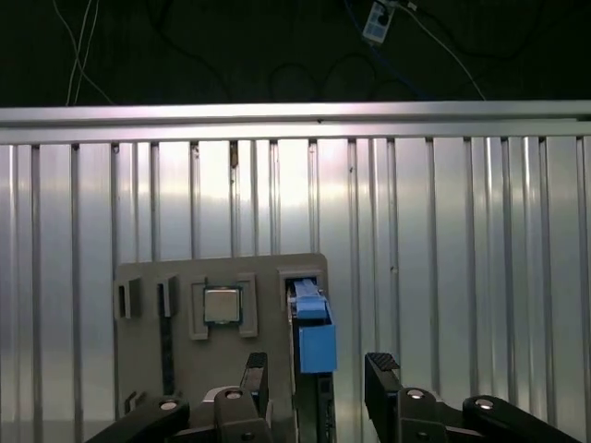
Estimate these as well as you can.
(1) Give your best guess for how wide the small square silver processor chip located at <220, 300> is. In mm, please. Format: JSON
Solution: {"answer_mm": 33}
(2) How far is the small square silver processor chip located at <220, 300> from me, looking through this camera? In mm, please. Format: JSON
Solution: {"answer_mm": 344}
